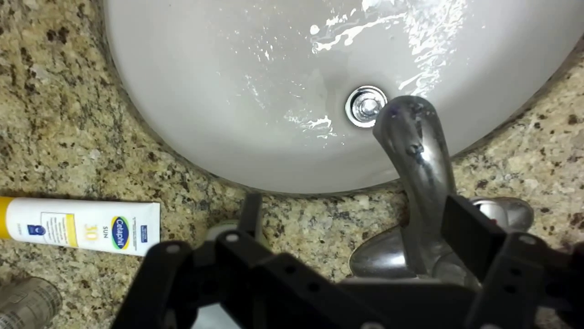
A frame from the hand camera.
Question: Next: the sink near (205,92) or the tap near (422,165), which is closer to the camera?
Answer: the tap

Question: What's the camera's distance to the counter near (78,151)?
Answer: 12.1in

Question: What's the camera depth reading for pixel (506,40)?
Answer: 10.1in

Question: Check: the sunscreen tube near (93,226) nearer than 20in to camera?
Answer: yes

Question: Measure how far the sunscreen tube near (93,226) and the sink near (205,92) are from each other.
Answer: 6.3in

